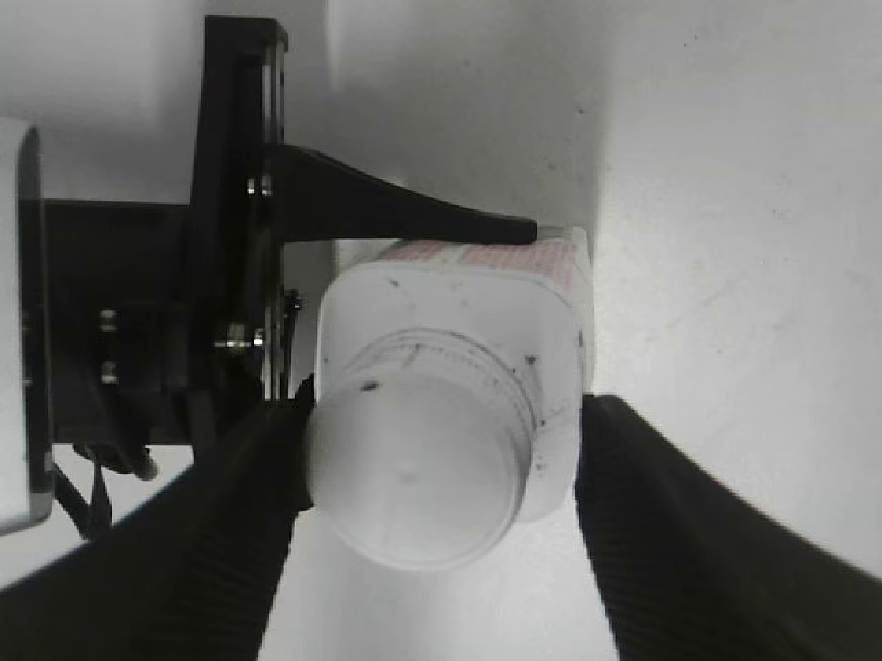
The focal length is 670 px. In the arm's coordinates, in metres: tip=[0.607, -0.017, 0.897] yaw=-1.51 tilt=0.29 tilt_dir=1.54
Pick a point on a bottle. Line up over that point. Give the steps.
Bottle: pixel (455, 357)
Spot straight below the gripper: (437, 447)
Offset right in the image ≈ 0.002 m
Offset up in the image ≈ 0.018 m
Image right, in the arm's axes = (cos(yaw), sin(yaw)) = (cos(-1.51), sin(-1.51)) = (0.061, -0.998)
Image up, in the arm's axes = (-sin(yaw), cos(yaw)) = (0.998, 0.061)
Move = offset right · image right + offset up · image up = 0.002 · (0.061, -0.998) + 0.018 · (0.998, 0.061) = (0.018, -0.001) m
New position = tip + move = (0.607, -0.017) + (0.018, -0.001) = (0.625, -0.018) m
Distance to move = √(0.018² + (-0.001)²) = 0.018 m
Already lined up (within 0.02 m)? 0.018 < 0.02, so yes
